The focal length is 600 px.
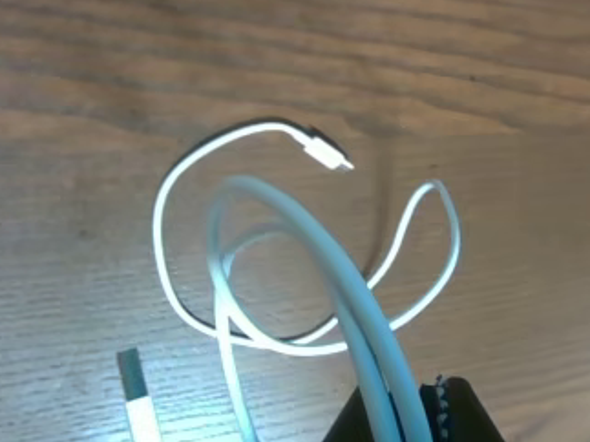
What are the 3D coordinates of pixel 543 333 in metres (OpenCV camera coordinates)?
(0.151, 0.069, 0.343)

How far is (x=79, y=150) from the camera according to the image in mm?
262

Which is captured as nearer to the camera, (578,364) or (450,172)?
(450,172)

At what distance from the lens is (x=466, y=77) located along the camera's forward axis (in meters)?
0.308

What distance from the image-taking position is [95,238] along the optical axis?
0.268 meters

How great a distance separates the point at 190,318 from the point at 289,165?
0.271ft

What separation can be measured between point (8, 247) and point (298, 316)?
0.409ft

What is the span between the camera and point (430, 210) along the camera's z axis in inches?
12.22

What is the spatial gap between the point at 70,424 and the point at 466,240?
0.677ft

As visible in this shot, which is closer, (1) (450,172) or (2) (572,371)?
(1) (450,172)

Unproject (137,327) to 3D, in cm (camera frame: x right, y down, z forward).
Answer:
(-6.6, 4.6, 27.7)

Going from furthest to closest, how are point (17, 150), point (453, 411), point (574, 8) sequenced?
point (574, 8) → point (17, 150) → point (453, 411)

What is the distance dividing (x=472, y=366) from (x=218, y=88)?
203 millimetres

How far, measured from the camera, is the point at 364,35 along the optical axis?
28.9 cm

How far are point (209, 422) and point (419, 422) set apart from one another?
0.759 ft

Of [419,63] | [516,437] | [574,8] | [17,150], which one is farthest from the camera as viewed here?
[516,437]

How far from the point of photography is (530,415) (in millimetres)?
347

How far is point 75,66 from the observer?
25.8 cm

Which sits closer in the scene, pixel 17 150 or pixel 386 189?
pixel 17 150

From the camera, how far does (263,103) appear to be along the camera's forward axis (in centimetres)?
28.0

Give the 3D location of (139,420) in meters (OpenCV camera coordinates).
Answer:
(-0.065, 0.086, 0.277)

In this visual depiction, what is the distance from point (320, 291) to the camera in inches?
11.76
